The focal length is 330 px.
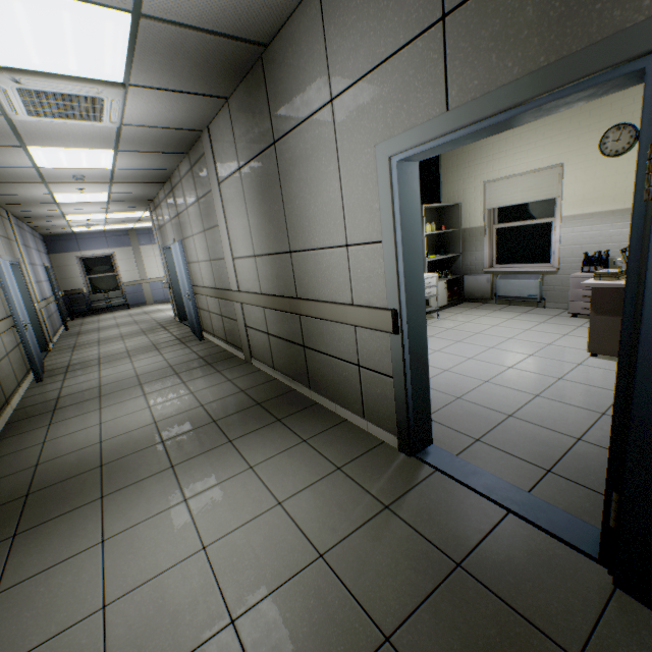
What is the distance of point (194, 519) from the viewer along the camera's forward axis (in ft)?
7.04

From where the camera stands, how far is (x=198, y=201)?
5.36m

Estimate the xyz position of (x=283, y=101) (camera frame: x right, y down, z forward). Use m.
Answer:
(-0.36, -1.91, 2.77)

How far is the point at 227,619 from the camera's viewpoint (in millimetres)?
1523

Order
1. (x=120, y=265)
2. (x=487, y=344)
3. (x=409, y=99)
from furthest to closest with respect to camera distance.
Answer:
(x=120, y=265) > (x=487, y=344) > (x=409, y=99)

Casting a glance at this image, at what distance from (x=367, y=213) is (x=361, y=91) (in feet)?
2.41

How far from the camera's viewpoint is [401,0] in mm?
1703

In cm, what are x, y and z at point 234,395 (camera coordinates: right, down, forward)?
(-111, 85, 396)

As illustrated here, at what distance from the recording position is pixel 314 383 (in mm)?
3537

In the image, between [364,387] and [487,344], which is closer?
[364,387]

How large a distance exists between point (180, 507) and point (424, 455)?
69.7 inches

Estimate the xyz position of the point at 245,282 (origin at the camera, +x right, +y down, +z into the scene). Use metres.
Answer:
(-1.12, -0.60, 4.52)

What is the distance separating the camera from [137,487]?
2.53 meters

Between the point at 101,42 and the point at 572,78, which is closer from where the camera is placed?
the point at 572,78

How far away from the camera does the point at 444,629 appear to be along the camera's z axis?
4.53ft

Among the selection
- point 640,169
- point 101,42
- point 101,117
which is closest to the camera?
point 640,169

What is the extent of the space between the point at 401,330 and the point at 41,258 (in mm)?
13070

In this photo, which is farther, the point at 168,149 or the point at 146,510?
the point at 168,149

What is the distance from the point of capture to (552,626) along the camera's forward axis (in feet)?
4.42

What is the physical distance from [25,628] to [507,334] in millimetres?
5493

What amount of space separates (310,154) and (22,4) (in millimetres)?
1947

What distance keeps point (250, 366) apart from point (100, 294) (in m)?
12.1

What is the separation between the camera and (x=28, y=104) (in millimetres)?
3041
